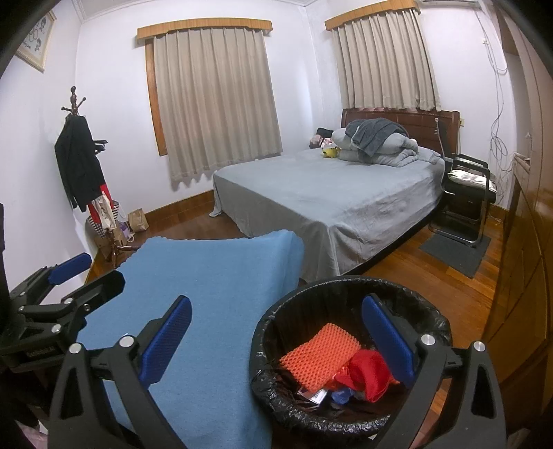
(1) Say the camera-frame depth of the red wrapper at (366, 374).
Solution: It's about 29.7 centimetres away.
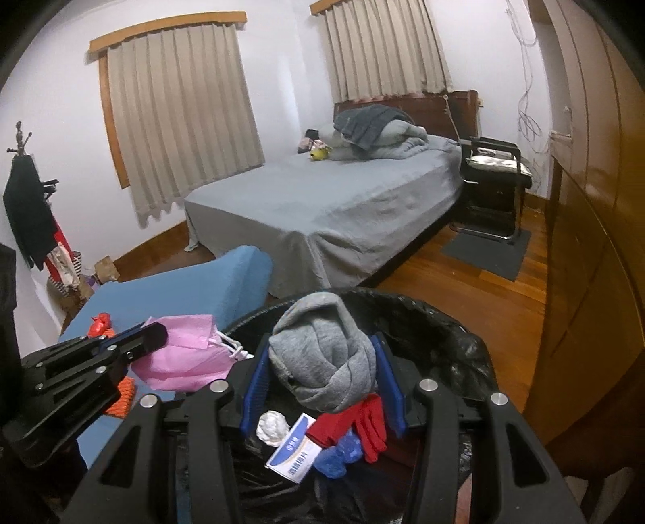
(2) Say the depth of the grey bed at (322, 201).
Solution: It's about 89.8 centimetres away.
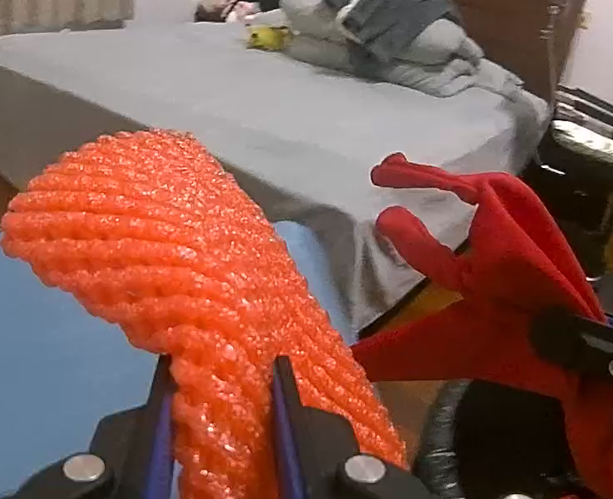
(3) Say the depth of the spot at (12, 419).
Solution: It's about 30.6 centimetres away.
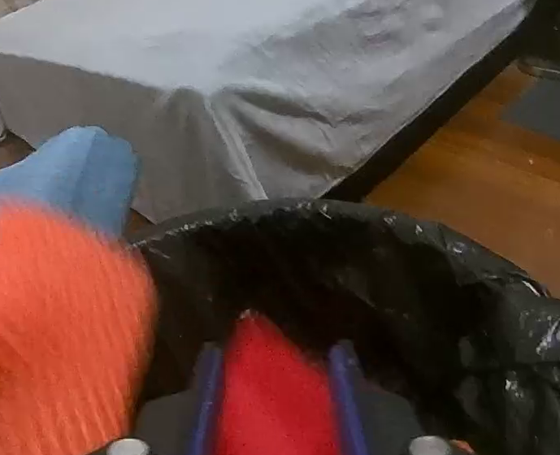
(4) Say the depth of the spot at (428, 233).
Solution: It's about 26.7 centimetres away.
